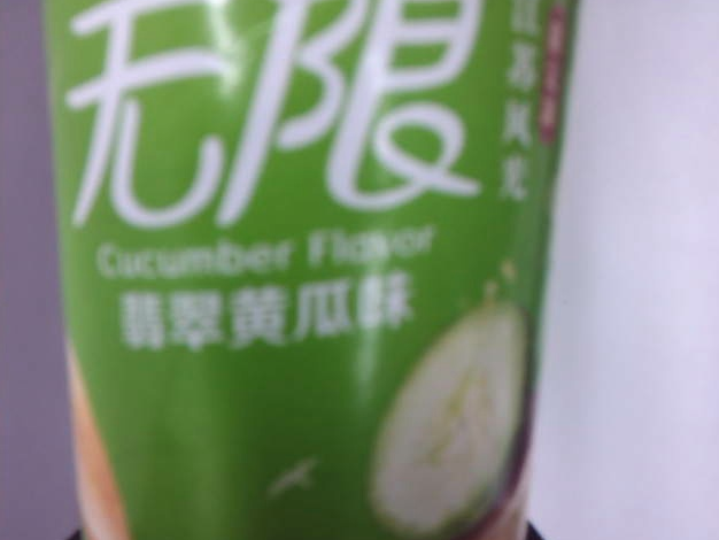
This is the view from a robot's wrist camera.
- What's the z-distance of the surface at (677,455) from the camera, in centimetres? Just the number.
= 27.2
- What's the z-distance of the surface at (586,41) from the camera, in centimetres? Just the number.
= 30.8
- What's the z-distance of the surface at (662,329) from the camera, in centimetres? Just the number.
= 28.0
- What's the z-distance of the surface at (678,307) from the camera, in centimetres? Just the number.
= 27.8
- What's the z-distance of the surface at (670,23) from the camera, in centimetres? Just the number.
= 29.1
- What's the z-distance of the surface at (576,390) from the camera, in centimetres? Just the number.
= 29.4
